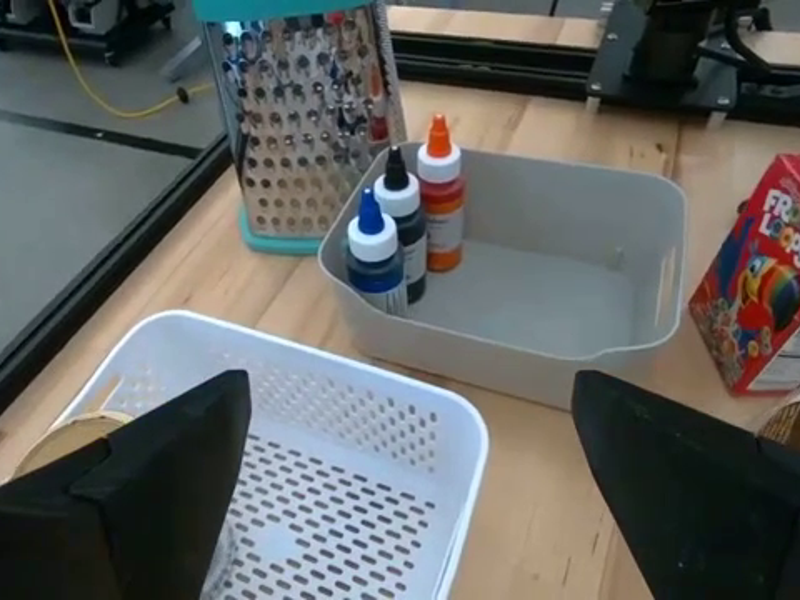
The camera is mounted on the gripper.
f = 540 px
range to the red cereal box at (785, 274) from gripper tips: 0.266 meters
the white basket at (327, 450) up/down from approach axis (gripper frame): Down: 0.136 meters
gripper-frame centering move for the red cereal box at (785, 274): Right: 0.205 meters, down: 0.023 meters
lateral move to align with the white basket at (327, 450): Left: 0.034 meters
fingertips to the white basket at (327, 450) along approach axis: 0.176 meters
